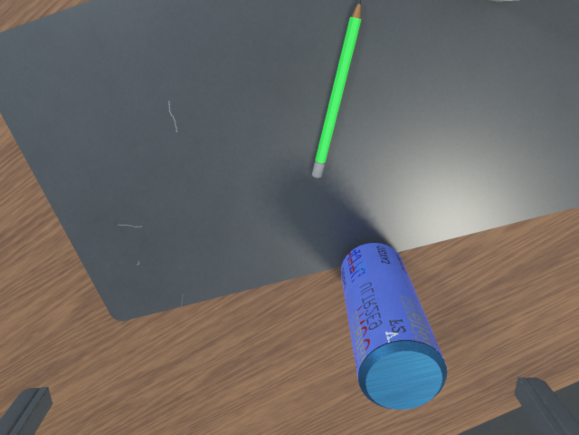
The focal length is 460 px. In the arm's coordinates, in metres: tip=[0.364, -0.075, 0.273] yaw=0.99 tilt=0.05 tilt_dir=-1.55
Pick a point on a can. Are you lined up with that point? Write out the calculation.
Can: pixel (390, 330)
Going straight down, the gripper lands at: (294, 129)
Offset right in the image ~ 0.058 m
Offset up in the image ~ -0.094 m
Image right, in the arm's axes = (cos(yaw), sin(yaw)) = (cos(0.99), sin(0.99)) = (0.549, 0.836)
Image up, in the arm's axes = (-sin(yaw), cos(yaw)) = (-0.836, 0.549)
Move = offset right * image right + offset up * image up = 0.058 * (0.549, 0.836) + (-0.094) * (-0.836, 0.549) = (0.110, -0.003) m
Target = tip + move = (0.364, -0.075) + (0.110, -0.003) = (0.474, -0.078) m
Length of the move = sqrt(0.110**2 + (-0.003)**2) = 0.110 m
Lined up (within 0.02 m)? 0.110 >= 0.02, so no
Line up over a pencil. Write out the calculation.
Pencil: pixel (337, 91)
Going straight down, the gripper lands at: (294, 129)
Offset right in the image ~ 0.031 m
Offset up in the image ~ 0.029 m
Image right, in the arm's axes = (cos(yaw), sin(yaw)) = (cos(0.99), sin(0.99)) = (0.549, 0.836)
Image up, in the arm's axes = (-sin(yaw), cos(yaw)) = (-0.836, 0.549)
Move = offset right * image right + offset up * image up = 0.031 * (0.549, 0.836) + 0.029 * (-0.836, 0.549) = (-0.007, 0.042) m
Target = tip + move = (0.364, -0.075) + (-0.007, 0.042) = (0.357, -0.033) m
Length of the move = sqrt((-0.007)**2 + 0.042**2) = 0.043 m
Already lined up (within 0.02 m)? 0.043 >= 0.02, so no
